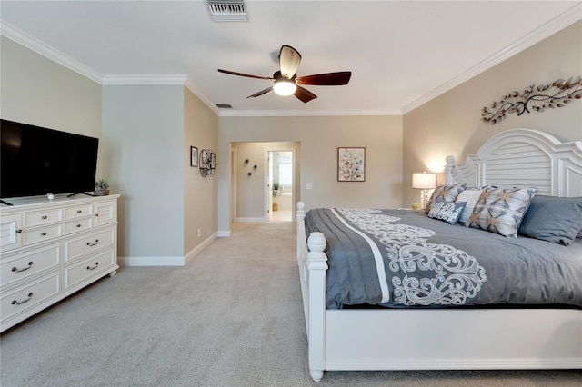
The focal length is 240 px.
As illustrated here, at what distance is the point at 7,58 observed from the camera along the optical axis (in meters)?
2.14

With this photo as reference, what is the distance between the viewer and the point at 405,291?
132 cm

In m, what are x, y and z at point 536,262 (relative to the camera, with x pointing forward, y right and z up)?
(1.34, 1.36, -0.39)

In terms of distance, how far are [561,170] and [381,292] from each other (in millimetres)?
1933

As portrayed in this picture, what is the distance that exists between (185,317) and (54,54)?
3.00 metres

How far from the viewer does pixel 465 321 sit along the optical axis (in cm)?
138

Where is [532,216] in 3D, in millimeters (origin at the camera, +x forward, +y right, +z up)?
(1737, 1740, -167)

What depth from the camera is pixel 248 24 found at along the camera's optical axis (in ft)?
6.86

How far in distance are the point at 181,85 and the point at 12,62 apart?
4.97 feet

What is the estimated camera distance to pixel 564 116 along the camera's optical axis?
2.00 metres

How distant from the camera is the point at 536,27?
6.99 feet

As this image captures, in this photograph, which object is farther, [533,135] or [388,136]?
[388,136]

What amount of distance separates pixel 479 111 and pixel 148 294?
4.22 metres

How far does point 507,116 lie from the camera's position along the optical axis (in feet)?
8.21

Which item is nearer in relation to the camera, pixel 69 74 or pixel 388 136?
pixel 69 74

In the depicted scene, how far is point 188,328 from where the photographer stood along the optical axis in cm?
190

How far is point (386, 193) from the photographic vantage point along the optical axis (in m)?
4.79

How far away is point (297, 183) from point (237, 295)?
4467 mm

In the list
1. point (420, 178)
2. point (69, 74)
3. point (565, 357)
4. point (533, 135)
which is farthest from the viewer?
point (420, 178)

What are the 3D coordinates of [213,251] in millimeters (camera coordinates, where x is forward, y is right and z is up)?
(3959, -1277, -948)

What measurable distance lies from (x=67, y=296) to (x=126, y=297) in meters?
0.53

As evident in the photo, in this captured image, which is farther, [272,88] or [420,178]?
[420,178]

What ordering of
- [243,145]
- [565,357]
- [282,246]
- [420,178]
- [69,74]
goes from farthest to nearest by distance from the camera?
[243,145], [282,246], [420,178], [69,74], [565,357]
